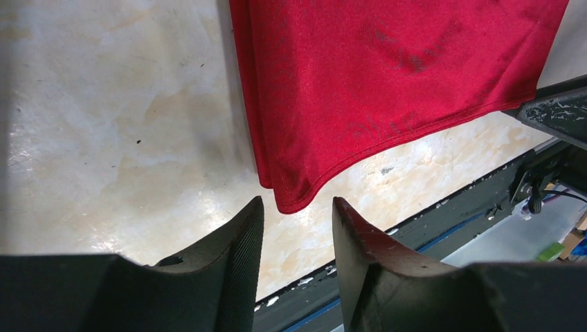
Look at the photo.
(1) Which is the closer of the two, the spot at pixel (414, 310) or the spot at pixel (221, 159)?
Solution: spot at pixel (414, 310)
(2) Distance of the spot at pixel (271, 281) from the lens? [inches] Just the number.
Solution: 9.1
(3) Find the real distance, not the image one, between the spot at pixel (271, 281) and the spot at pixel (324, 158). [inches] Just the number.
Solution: 4.7
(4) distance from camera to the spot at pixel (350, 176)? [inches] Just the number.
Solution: 8.2
